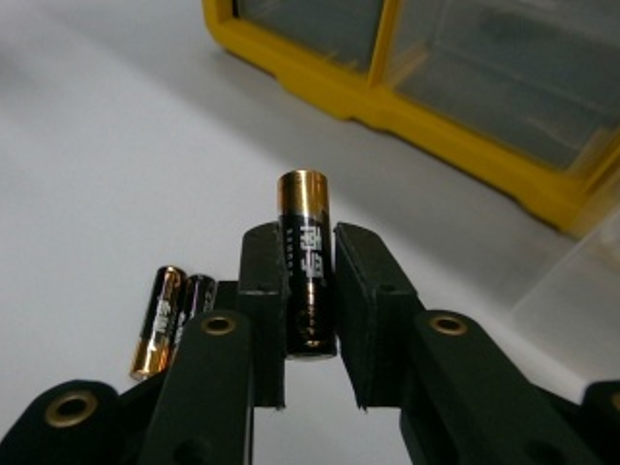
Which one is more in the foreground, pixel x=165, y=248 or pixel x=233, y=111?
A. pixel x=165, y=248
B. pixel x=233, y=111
A. pixel x=165, y=248
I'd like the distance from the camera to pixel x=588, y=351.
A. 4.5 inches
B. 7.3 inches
B. 7.3 inches
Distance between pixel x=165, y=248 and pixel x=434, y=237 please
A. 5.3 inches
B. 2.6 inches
A. 5.3 inches
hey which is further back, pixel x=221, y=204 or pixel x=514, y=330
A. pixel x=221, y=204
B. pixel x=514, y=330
A. pixel x=221, y=204
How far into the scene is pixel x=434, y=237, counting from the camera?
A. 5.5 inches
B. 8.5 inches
B. 8.5 inches
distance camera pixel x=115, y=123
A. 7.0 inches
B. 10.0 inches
B. 10.0 inches
